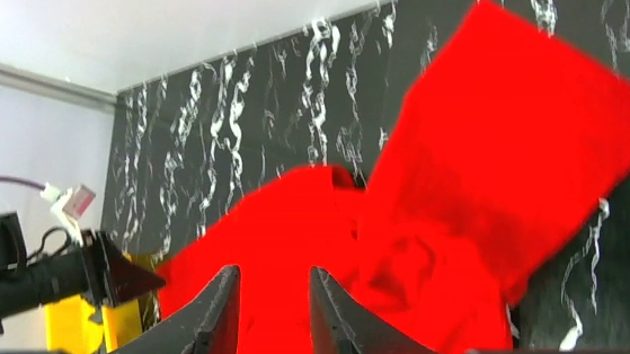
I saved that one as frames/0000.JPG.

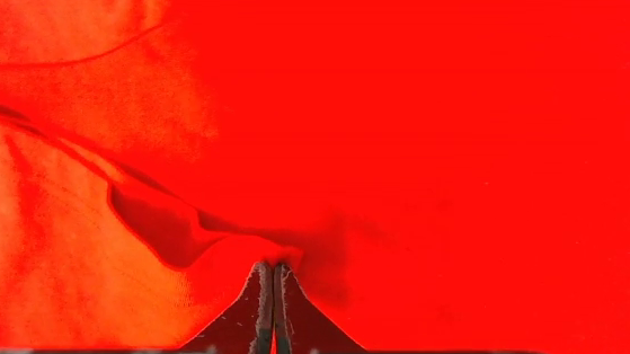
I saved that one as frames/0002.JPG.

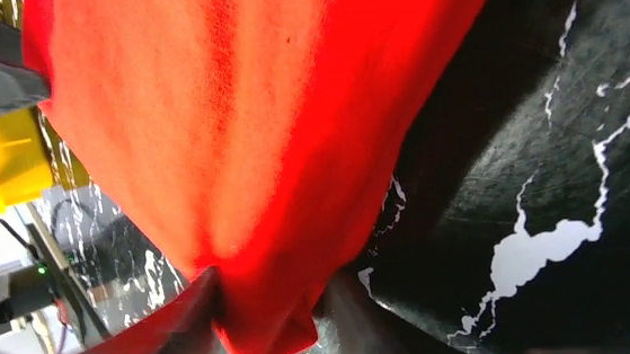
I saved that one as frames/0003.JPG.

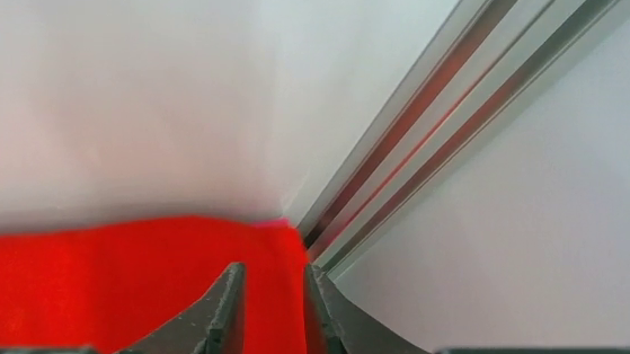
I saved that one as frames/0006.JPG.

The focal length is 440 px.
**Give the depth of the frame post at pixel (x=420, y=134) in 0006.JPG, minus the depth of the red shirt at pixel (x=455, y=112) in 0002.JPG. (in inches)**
2.1

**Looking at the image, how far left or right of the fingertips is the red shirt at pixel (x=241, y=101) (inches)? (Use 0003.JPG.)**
left 0.3

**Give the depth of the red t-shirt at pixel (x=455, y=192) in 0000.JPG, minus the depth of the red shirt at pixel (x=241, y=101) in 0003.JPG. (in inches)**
8.2

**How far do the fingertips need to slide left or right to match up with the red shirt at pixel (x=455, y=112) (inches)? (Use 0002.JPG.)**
right 2.0

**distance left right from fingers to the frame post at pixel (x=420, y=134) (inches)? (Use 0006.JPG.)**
right 2.4

